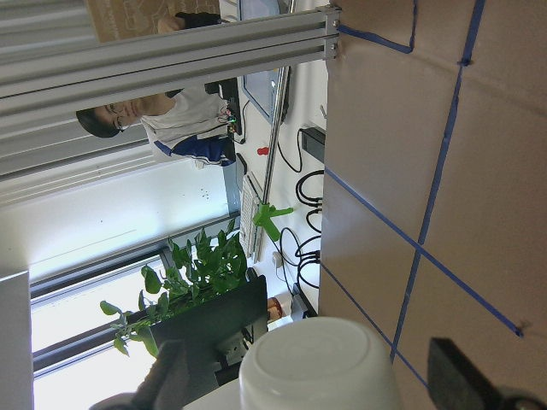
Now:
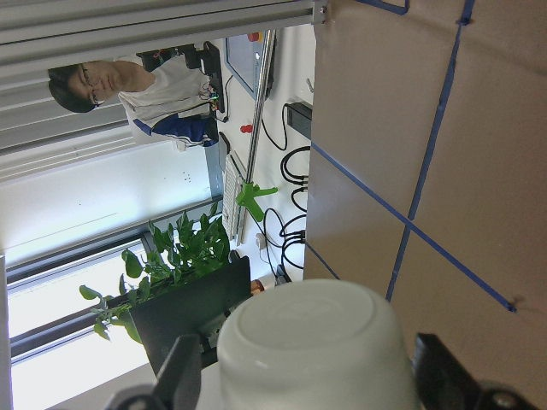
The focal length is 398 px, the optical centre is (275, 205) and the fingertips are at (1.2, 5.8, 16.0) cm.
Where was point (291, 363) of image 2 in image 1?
[297, 394]
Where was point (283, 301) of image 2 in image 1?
[294, 336]
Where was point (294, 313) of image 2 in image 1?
[301, 349]
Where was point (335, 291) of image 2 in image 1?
[337, 329]
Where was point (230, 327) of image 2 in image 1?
[249, 359]
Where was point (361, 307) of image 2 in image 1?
[357, 344]
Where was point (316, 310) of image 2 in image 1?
[320, 347]
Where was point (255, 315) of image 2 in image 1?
[271, 349]
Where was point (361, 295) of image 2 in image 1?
[357, 334]
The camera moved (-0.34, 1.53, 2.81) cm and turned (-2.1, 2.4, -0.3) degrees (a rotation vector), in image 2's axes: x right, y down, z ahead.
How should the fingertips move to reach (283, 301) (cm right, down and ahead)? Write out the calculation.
Same point in image 1: (294, 336)
Lens distortion: small
Corrected for the turn = (294, 336) rotated by (2.1, -2.4, 0.3) degrees = (277, 320)
Disparity in y = 320 - 301 = 19 px
Pixels from centre = 320 - 205 = 115 px
Depth = (focal length * move down - pixels from centre * move ahead) / disparity = (398 * 1.53 - 115 * 2.81) / 19 = (608.94 - 323.15) / 19 = 285.79 / 19 = 15.0 cm
Right of the camera = (x - centre x) * depth / focal length = (283 - 275) * 15.0 / 398 = 0.3 cm
Down from the camera = (y - centre y) * depth / focal length = (301 - 205) * 15.0 / 398 = 3.6 cm
From the fingertips = (right, down, depth) - fingertips = (0.3, 3.6, 15.0) - (1.2, 5.8, 16.0) = (-0.9, -2.2, -1.0) cm
Between the fingers? no
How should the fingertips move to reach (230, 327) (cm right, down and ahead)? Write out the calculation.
Same point in image 1: (249, 359)
Lens distortion: small
Corrected for the turn = (249, 359) rotated by (2.1, -2.4, 0.3) degrees = (232, 343)
Disparity in y = 343 - 327 = 16 px
Pixels from centre = 343 - 205 = 138 px
Depth = (focal length * move down - pixels from centre * move ahead) / disparity = (398 * 1.53 - 138 * 2.81) / 16 = (608.94 - 387.78) / 16 = 221.16 / 16 = 13.8 cm
Right of the camera = (x - centre x) * depth / focal length = (230 - 275) * 13.8 / 398 = -1.6 cm
Down from the camera = (y - centre y) * depth / focal length = (327 - 205) * 13.8 / 398 = 4.2 cm
From the fingertips = (right, down, depth) - fingertips = (-1.6, 4.2, 13.8) - (1.2, 5.8, 16.0) = (-2.8, -1.6, -2.2) cm
Between the fingers? no
